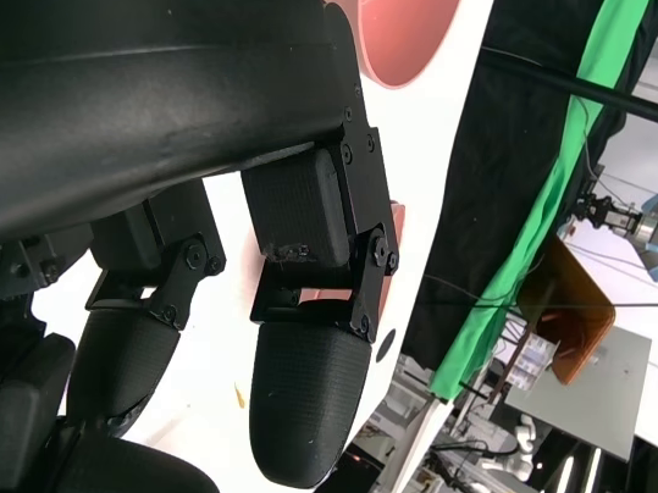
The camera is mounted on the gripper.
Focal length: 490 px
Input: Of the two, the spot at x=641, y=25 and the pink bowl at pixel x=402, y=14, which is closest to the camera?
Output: It's the pink bowl at pixel x=402, y=14.
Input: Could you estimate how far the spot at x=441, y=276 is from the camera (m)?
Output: Approximately 1.014 meters.
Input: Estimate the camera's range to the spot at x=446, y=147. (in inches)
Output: Close to 22.4 inches.
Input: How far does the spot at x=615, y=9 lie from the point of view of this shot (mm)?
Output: The depth is 666 millimeters.
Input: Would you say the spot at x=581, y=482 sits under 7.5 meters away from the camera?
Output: yes
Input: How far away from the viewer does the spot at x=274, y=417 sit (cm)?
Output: It's 10.4 centimeters away.
